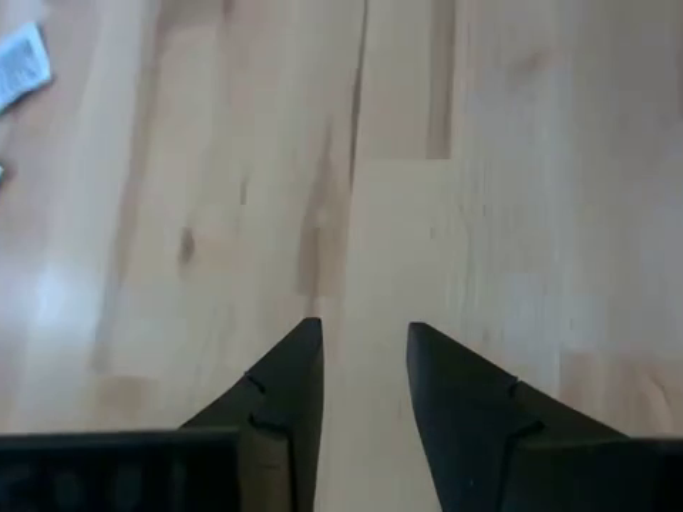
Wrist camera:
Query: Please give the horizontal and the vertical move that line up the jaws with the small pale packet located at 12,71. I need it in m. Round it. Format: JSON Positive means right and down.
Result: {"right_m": -0.22, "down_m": -0.07}
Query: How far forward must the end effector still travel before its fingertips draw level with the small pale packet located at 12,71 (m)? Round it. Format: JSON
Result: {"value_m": 0.23}
